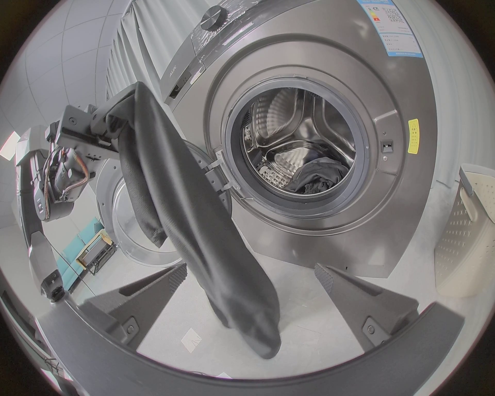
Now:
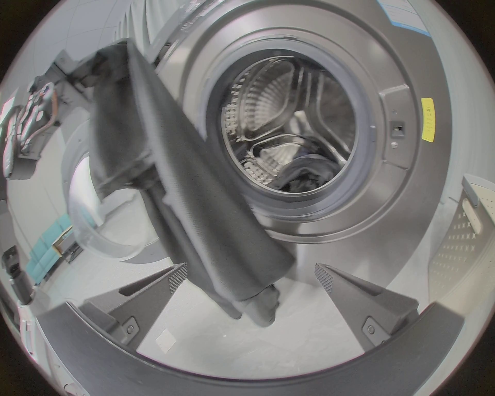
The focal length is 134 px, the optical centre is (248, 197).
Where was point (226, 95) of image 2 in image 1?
[245, 120]
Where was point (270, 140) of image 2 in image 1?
[282, 145]
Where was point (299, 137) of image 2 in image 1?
[308, 142]
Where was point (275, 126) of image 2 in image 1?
[286, 133]
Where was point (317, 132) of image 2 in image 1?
[324, 136]
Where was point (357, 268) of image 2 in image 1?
[365, 254]
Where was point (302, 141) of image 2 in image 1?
[312, 145]
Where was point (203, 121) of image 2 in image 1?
[229, 144]
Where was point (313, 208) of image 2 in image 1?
[325, 208]
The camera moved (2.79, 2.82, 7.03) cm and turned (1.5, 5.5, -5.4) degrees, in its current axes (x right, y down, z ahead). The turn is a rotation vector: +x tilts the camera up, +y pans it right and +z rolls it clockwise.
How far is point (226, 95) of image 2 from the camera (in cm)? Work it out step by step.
In image 1: (245, 120)
Lens distortion: too large to triangulate
Depth ≈ 24.5 cm
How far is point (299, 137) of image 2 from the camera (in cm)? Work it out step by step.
In image 1: (308, 142)
Lens distortion: too large to triangulate
Depth ≈ 43.6 cm
